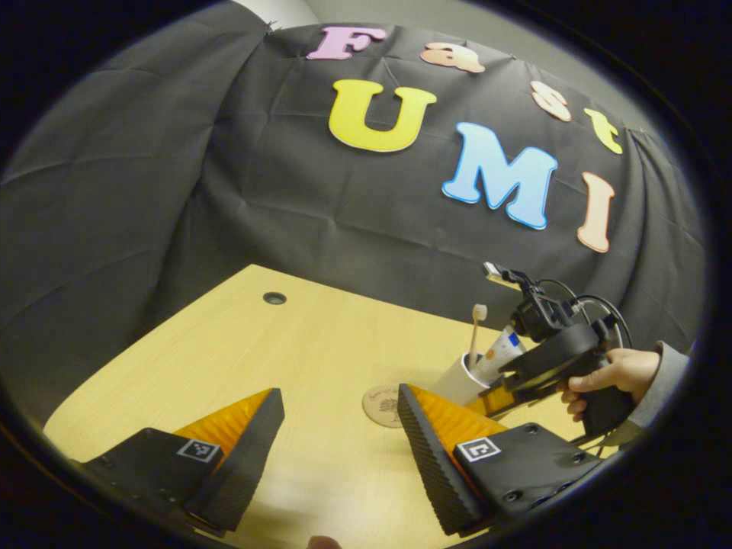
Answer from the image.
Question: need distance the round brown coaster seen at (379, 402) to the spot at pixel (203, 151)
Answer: The distance is about 1.137 meters.

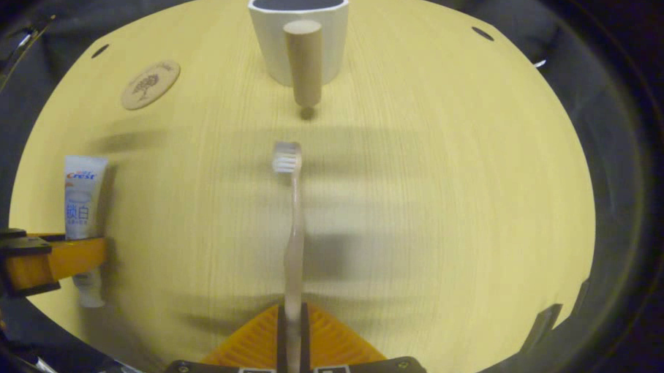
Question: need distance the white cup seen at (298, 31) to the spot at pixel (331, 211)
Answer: The distance is about 0.144 meters.

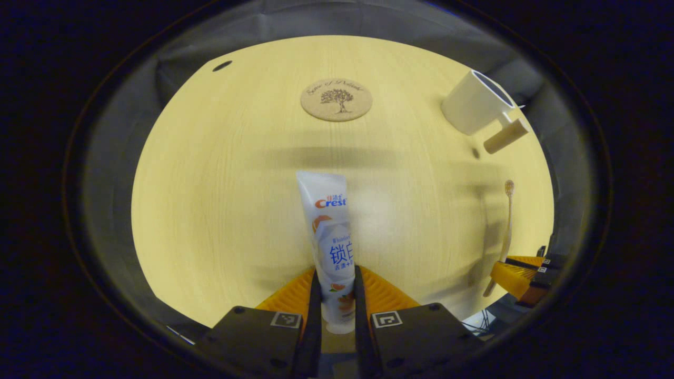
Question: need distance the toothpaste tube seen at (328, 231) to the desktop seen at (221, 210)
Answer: The distance is about 0.125 meters.

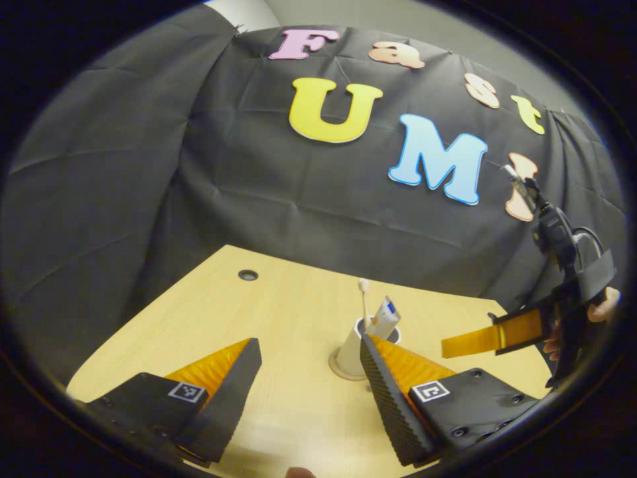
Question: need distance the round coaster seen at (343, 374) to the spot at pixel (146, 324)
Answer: The distance is about 0.400 meters.

